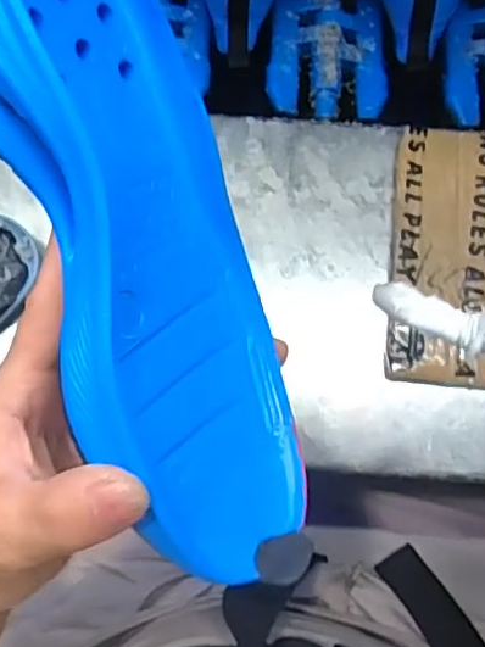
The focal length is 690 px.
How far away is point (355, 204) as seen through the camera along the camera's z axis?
18.66 inches

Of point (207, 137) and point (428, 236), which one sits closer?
point (207, 137)

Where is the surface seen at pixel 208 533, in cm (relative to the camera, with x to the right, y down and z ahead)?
(-1.2, 7.0, 24.2)

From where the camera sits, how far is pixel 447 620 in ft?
1.610

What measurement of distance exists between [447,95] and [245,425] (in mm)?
385

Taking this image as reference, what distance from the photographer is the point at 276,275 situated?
1.506ft

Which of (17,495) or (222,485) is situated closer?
(17,495)

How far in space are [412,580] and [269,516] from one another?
0.977 ft

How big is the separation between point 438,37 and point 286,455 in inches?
14.70

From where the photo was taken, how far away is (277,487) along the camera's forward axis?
0.880ft

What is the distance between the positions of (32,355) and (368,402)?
252 mm

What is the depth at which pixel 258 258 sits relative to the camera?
1.513 ft

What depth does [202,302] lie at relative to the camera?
27.1 centimetres

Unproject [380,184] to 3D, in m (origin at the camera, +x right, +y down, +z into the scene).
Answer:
(0.096, -0.097, 0.480)

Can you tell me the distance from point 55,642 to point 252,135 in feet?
1.222

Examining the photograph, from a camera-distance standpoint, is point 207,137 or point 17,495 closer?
point 17,495

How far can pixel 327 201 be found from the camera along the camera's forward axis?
473 mm

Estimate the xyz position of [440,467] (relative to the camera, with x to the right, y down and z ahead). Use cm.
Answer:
(12.1, 8.7, 44.5)

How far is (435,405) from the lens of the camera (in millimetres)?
452

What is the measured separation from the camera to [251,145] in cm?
48.2

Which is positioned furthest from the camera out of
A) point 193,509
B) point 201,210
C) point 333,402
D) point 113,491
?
point 333,402

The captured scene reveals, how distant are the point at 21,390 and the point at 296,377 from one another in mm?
226

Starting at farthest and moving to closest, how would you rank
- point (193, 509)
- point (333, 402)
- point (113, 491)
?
point (333, 402) > point (193, 509) > point (113, 491)
